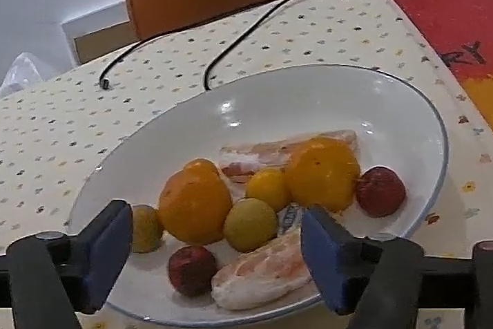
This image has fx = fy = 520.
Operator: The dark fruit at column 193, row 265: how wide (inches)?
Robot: 0.9 in wide.
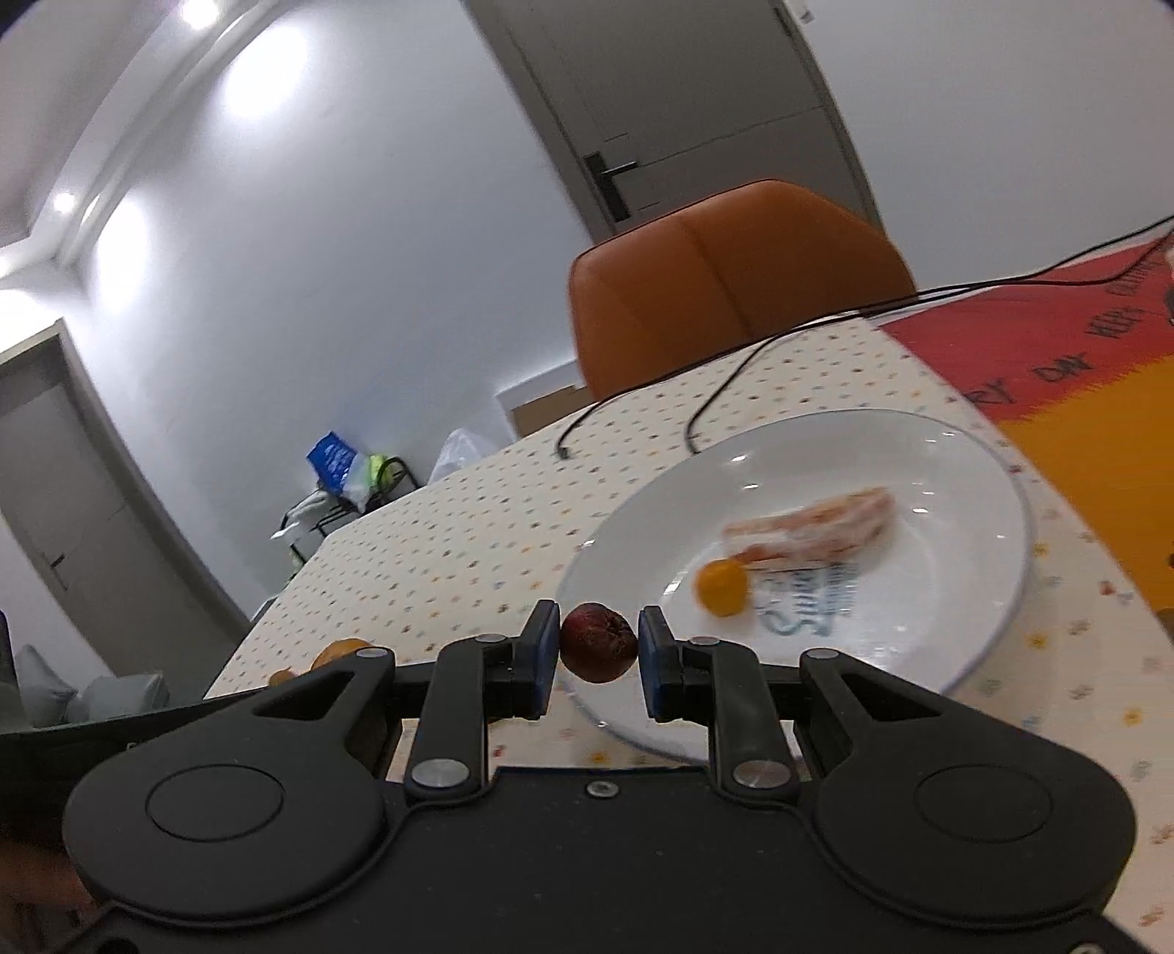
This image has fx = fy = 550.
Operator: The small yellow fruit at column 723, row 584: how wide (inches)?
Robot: 1.0 in wide.
